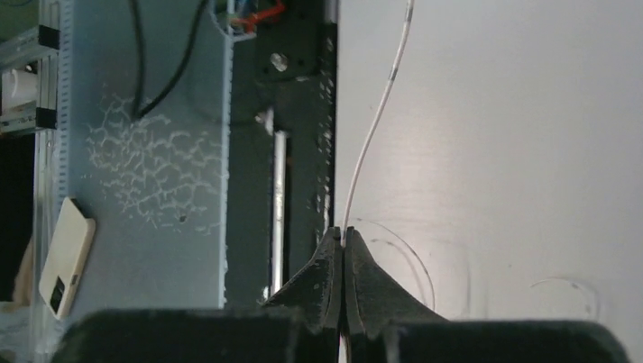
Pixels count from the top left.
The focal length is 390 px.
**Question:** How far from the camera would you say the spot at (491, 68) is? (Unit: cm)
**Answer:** Roughly 25.2 cm from the viewpoint.

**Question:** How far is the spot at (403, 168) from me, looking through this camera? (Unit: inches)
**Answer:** Depth: 11.2 in.

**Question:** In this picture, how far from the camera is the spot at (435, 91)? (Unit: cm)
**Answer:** 27.4 cm from the camera.

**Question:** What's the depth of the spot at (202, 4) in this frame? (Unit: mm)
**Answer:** It's about 421 mm away.

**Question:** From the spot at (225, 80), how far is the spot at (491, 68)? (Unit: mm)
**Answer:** About 254 mm.

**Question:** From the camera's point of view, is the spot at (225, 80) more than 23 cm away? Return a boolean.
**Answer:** true

